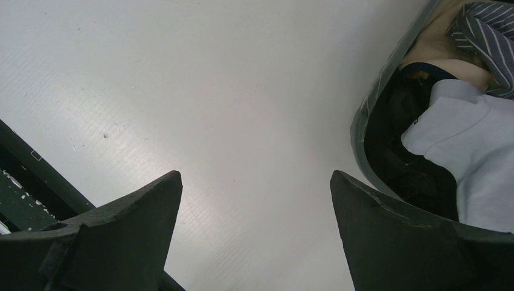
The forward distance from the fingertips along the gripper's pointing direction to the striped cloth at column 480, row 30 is 14 centimeters.
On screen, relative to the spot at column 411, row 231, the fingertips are higher.
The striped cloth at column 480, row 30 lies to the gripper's right.
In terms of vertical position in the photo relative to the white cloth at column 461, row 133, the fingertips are further down.
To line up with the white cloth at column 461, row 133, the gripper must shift right.
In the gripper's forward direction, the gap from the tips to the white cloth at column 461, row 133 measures 5 centimeters.
